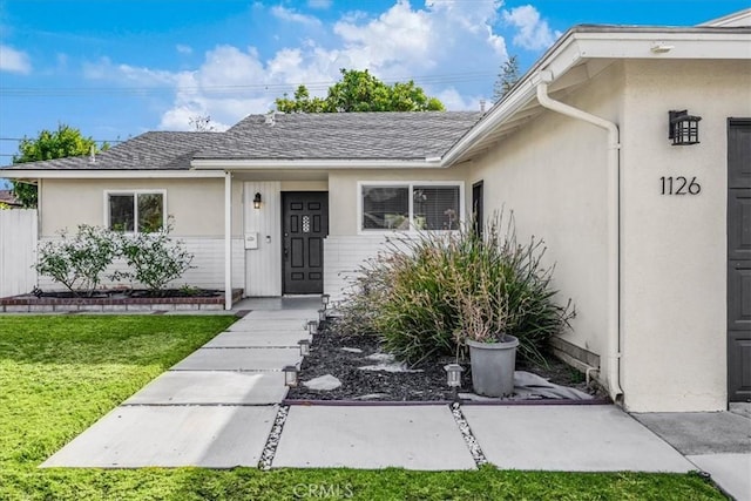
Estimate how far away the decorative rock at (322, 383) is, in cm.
489.8
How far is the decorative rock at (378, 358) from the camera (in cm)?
589.3
